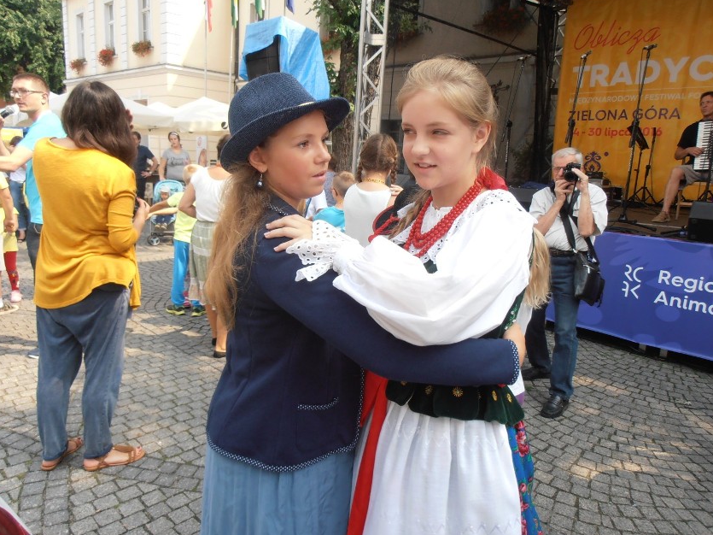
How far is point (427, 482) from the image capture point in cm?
115

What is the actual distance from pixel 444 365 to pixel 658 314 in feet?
14.8

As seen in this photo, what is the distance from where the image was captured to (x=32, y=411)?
10.9 feet

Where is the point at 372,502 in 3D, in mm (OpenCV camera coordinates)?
(40, 574, 1224)

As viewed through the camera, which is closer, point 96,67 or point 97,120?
point 97,120

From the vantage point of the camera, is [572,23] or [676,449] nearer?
[676,449]

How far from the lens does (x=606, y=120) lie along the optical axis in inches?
360

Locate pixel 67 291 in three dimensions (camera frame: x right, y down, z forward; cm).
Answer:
(-144, 12, 247)

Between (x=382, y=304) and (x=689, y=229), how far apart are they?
4719 mm

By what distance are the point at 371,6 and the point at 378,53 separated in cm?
53

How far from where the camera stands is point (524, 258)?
1.09 metres

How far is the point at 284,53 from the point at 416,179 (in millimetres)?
4315

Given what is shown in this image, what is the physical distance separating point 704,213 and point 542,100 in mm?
6559

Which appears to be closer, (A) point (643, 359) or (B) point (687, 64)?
(A) point (643, 359)

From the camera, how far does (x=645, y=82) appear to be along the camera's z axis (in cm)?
855

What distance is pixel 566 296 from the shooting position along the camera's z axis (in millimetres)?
3665

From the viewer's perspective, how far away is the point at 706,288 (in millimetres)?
4333

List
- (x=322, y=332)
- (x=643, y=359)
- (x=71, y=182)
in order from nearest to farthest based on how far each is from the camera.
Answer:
1. (x=322, y=332)
2. (x=71, y=182)
3. (x=643, y=359)

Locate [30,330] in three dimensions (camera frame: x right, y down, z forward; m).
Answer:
(-3.15, 0.61, 4.81)

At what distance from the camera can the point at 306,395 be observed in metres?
1.20

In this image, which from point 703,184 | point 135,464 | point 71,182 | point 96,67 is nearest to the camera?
point 71,182

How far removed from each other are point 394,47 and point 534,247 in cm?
1093

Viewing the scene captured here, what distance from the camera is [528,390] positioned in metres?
4.02
